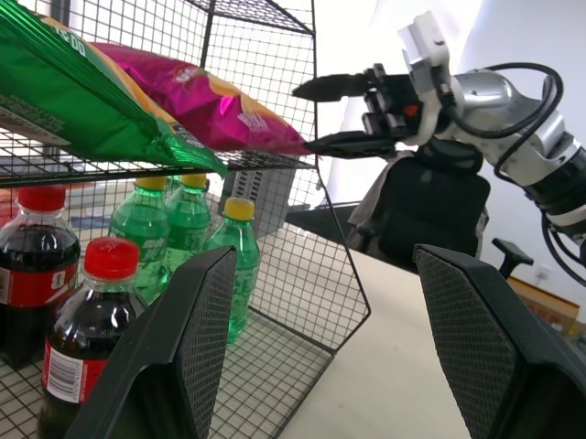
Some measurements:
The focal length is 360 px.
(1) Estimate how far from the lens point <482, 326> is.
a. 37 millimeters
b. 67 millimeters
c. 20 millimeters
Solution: b. 67 millimeters
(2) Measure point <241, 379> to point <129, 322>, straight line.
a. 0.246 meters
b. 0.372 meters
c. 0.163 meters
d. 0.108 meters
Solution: c. 0.163 meters
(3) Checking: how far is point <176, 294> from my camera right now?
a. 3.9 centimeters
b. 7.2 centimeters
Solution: b. 7.2 centimeters
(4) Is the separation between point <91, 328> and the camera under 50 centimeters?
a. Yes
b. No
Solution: a. Yes
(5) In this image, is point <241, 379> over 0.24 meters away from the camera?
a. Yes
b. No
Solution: a. Yes
